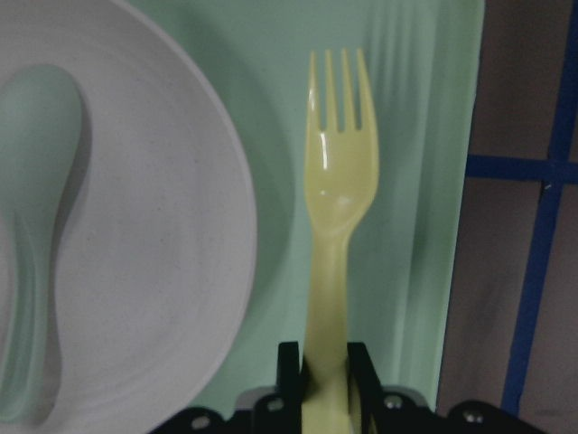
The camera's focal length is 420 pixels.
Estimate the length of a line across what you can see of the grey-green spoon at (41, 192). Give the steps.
Real span ≈ 15.0 cm
Edges: (41, 65), (41, 389)
Apparent span = 389 − 65 = 324 px
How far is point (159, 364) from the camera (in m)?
0.199
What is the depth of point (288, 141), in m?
0.188
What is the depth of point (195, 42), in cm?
18.2
